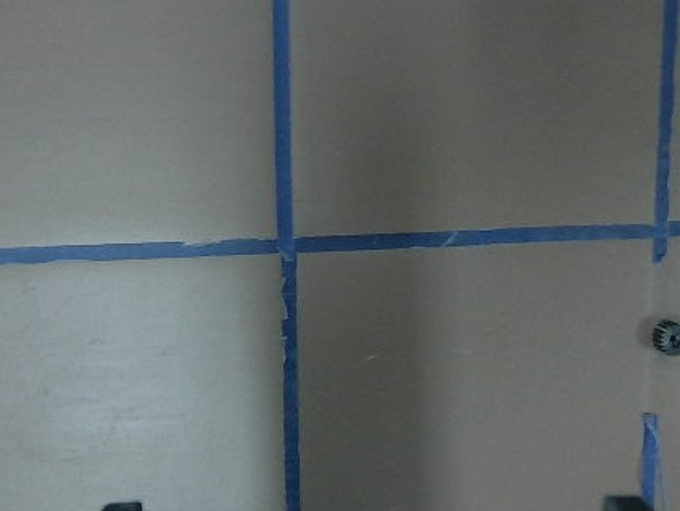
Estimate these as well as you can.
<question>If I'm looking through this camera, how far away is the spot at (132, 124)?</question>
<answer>43.0 cm</answer>
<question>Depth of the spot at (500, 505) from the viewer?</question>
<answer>49.7 cm</answer>
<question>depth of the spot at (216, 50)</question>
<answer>43.2 cm</answer>
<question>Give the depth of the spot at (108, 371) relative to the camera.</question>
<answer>44.6 cm</answer>
